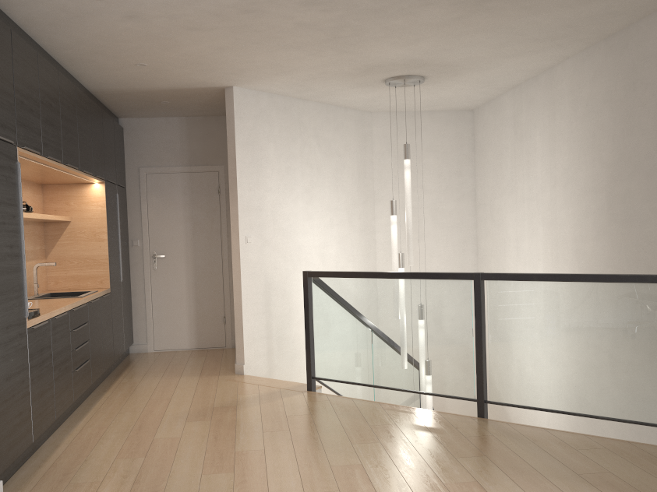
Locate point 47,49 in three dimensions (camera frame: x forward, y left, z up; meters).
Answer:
(4.90, 2.01, 1.41)

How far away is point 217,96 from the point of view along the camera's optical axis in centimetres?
686

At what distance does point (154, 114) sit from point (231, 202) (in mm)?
1926

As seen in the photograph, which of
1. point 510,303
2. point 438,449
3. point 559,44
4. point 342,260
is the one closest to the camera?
point 438,449

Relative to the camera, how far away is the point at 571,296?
439 cm

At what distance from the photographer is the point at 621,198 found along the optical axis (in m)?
5.18

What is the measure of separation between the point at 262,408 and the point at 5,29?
3096 millimetres

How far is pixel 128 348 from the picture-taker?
25.7ft

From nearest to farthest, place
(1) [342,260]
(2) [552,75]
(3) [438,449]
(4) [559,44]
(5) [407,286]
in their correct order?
(3) [438,449], (5) [407,286], (4) [559,44], (2) [552,75], (1) [342,260]

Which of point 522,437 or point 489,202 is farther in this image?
point 489,202

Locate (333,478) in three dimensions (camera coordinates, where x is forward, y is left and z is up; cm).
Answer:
(368, -2, -125)

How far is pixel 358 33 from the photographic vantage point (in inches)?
192

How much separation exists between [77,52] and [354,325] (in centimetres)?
292

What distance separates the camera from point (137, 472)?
3.84 meters

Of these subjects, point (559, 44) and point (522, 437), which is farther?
point (559, 44)

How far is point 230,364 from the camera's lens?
6.99 meters

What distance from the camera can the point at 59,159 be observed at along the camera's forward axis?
4996 millimetres

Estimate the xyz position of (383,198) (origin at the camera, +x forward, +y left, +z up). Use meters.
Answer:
(8.21, -0.64, 0.57)

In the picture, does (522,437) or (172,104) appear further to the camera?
(172,104)

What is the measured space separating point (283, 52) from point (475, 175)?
3.73 m

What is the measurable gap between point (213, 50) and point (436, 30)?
162cm

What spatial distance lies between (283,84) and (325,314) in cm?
225

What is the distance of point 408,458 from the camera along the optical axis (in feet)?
13.0
